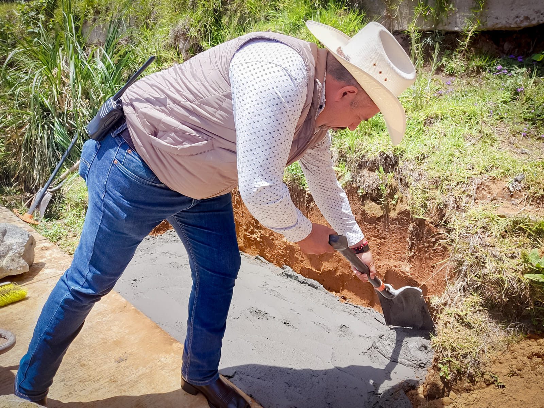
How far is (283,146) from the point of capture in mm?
1408

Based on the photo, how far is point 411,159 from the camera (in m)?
2.88

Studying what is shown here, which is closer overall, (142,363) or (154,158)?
(154,158)

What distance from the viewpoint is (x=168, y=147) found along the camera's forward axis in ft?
5.08

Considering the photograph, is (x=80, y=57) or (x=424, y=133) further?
(x=80, y=57)

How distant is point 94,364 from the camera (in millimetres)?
2244

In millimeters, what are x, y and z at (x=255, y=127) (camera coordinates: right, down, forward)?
(-53, -241, 1352)

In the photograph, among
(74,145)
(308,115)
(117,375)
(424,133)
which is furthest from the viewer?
(74,145)

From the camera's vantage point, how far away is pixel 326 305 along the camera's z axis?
3.14 m

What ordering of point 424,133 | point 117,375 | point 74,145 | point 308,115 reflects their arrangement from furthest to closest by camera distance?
point 74,145 > point 424,133 > point 117,375 > point 308,115

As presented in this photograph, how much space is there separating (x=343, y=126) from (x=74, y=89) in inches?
171

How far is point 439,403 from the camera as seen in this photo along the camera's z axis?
2.24 metres

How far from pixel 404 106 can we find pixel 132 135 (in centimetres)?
236

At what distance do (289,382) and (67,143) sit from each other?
405 centimetres

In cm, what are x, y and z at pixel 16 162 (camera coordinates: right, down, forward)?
(-316, -52, 533)

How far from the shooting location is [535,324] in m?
2.24

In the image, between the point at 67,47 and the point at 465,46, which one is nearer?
the point at 465,46

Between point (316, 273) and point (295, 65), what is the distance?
7.36ft

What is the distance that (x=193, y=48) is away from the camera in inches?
200

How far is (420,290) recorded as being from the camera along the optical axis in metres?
2.55

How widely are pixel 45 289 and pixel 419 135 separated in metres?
2.79

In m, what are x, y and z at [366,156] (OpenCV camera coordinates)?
(0.67, -0.33, 3.02)

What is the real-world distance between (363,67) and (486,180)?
1.54m
